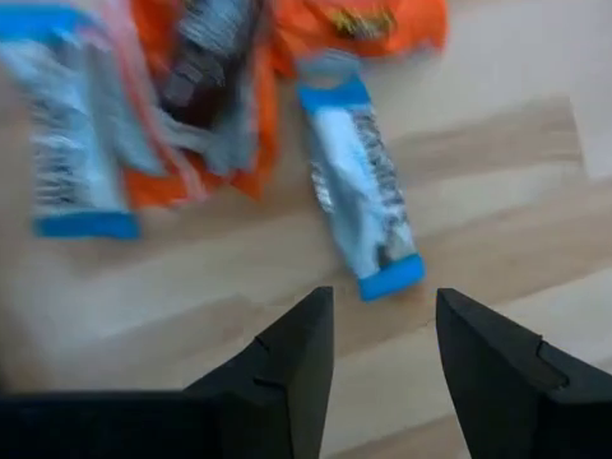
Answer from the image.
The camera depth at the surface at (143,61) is 0.15 meters.
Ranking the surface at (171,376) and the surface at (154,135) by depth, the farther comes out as the surface at (171,376).
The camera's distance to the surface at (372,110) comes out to 0.18 meters.
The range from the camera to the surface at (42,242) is 0.19 meters.
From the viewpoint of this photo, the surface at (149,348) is 0.19 meters away.
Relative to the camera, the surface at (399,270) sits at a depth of 0.18 meters.
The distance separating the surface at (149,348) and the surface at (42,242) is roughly 0.06 meters.
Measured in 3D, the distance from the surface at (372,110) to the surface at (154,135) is 0.09 meters.
